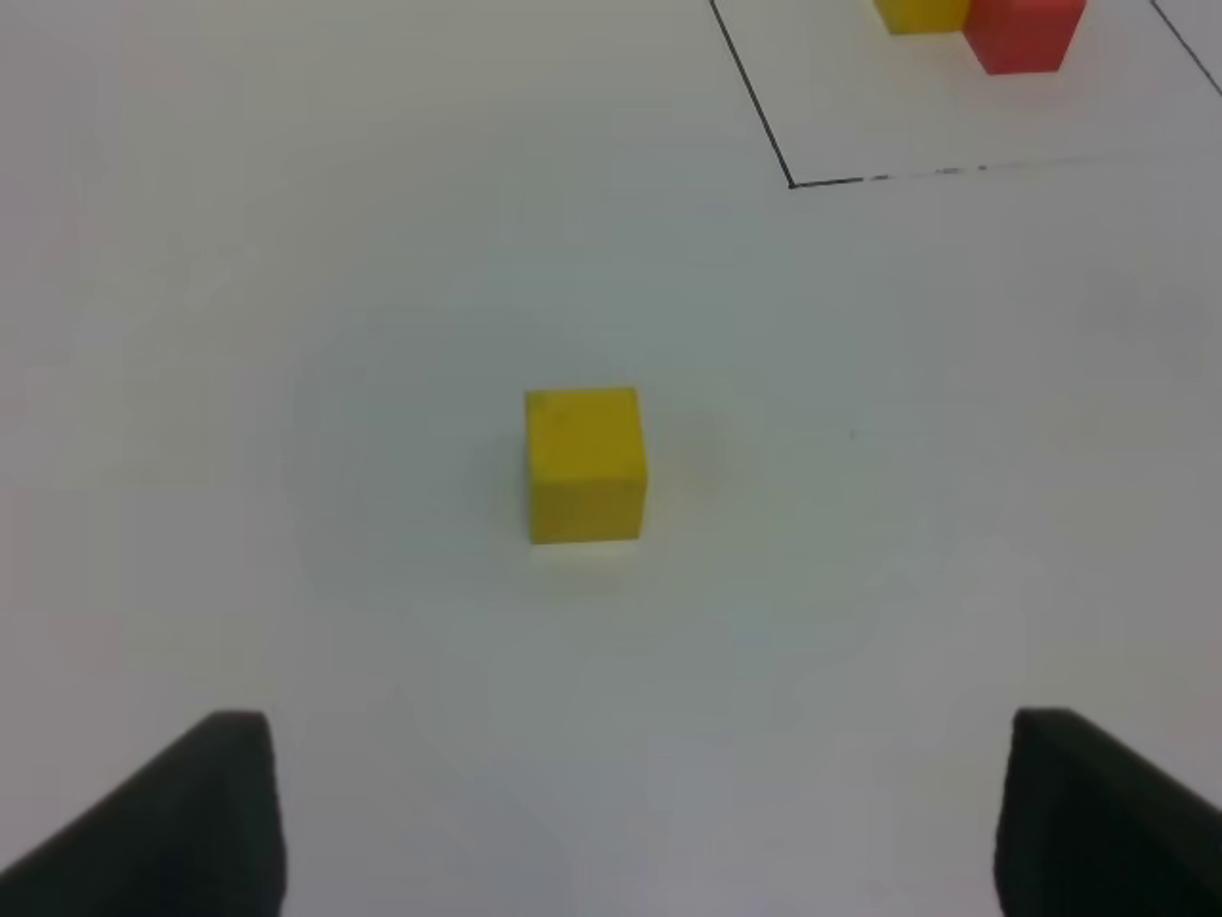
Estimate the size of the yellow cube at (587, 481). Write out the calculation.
Real size ≈ 5.3 cm
Edges: (584, 389), (590, 540)
Size in pixels = sqrt((590 - 584)^2 + (540 - 389)^2) = 151 px
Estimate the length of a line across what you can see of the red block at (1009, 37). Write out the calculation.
Real size ≈ 5.2 cm
Edges: (967, 37), (1072, 37)
Size in pixels = 1072 - 967 = 105 px
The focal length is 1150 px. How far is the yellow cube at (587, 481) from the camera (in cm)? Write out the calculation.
Depth = focal length * real size / size in pixels = 1150 * 5.3 / 151 = 40.4 cm
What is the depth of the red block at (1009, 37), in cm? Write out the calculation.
Depth = focal length * real size / size in pixels = 1150 * 5.2 / 105 = 57.0 cm
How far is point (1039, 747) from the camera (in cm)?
11.4
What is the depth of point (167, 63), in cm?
56.6
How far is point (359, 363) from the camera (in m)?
0.456
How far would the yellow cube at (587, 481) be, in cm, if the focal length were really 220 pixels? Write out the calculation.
Depth = focal length * real size / size in pixels = 220 * 5.3 / 151 = 7.7 cm
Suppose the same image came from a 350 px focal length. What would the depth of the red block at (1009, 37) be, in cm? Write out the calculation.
Depth = focal length * real size / size in pixels = 350 * 5.2 / 105 = 17.3 cm
